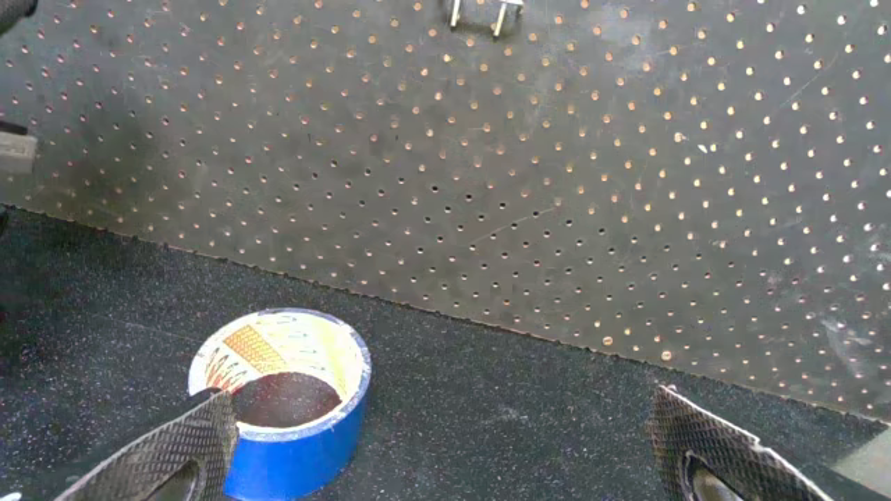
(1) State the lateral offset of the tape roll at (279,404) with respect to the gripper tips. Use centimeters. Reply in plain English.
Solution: 10.1 centimetres left to line up with the tape roll at (279,404).
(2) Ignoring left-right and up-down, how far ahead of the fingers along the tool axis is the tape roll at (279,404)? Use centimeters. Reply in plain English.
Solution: Looks like 12.2 centimetres.
